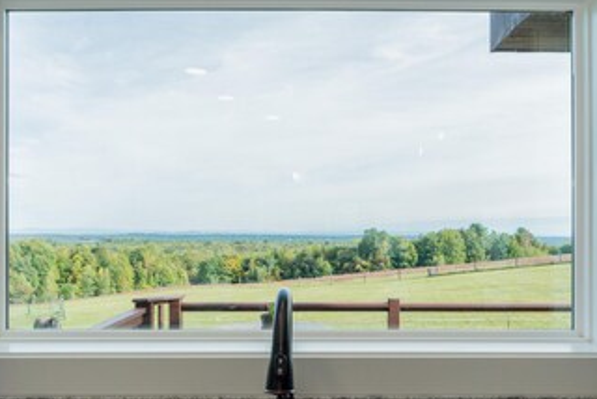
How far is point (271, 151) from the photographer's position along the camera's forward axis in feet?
5.16

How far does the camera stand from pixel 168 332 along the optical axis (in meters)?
1.55

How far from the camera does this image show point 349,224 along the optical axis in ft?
5.12

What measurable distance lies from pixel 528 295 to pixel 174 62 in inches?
46.2

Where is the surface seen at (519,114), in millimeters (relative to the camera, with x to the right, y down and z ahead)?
(614, -233, 1547)

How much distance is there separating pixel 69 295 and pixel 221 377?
53 centimetres

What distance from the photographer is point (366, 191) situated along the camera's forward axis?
156 centimetres

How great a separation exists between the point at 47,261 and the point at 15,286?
0.35ft

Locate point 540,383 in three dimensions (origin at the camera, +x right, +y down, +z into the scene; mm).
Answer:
(584, 444, 1314)

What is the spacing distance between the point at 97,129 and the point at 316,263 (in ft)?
2.32

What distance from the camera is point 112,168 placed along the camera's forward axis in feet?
5.19

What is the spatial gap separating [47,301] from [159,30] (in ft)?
2.65

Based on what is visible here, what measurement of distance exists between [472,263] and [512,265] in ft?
0.36

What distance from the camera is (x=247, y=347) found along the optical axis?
4.81 ft

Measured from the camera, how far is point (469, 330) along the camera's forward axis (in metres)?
1.52

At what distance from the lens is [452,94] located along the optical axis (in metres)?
1.55

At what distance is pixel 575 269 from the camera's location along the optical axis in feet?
4.94

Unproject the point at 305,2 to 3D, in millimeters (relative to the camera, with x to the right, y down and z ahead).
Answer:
(21, -527, 1546)
